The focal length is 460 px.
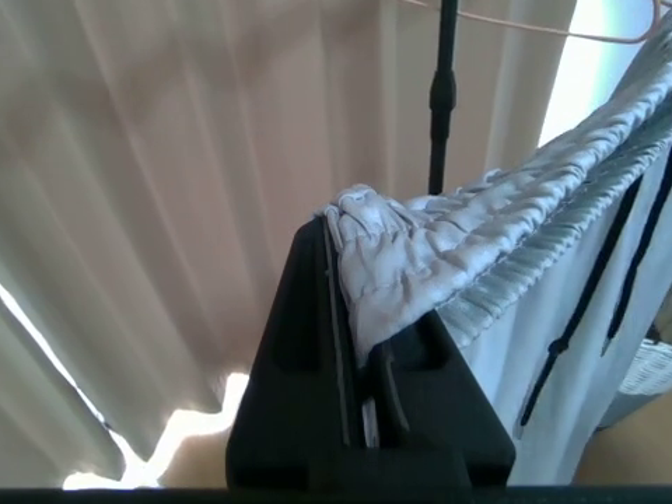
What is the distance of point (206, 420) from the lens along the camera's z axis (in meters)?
1.063

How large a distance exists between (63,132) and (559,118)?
1.214 metres

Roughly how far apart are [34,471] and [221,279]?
55.2 centimetres

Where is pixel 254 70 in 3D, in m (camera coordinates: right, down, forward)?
(-0.133, -0.293, 0.721)

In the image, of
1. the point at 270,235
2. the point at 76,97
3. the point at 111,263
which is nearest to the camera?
the point at 76,97

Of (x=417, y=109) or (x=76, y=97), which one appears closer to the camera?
(x=76, y=97)

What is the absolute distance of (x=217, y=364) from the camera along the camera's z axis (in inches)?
40.35

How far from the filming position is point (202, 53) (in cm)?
64.6

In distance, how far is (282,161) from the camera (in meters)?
0.840

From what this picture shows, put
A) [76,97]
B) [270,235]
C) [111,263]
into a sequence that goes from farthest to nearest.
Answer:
1. [270,235]
2. [111,263]
3. [76,97]

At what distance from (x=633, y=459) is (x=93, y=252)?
115.2cm

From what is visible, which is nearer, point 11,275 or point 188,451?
point 11,275

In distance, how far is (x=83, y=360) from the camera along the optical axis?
0.781m

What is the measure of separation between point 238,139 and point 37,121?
0.303m

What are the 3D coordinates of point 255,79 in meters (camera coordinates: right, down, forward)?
(-0.133, -0.282, 0.729)

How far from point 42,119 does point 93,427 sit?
618 millimetres

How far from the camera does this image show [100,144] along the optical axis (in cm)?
62.1

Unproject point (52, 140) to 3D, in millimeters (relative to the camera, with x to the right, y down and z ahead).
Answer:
(-382, -150, 580)

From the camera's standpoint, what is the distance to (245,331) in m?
1.003

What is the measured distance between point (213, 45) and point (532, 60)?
830 mm

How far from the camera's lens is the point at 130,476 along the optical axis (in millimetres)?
980

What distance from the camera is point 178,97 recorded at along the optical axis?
0.654m

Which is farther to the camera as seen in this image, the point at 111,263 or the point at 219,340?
the point at 219,340
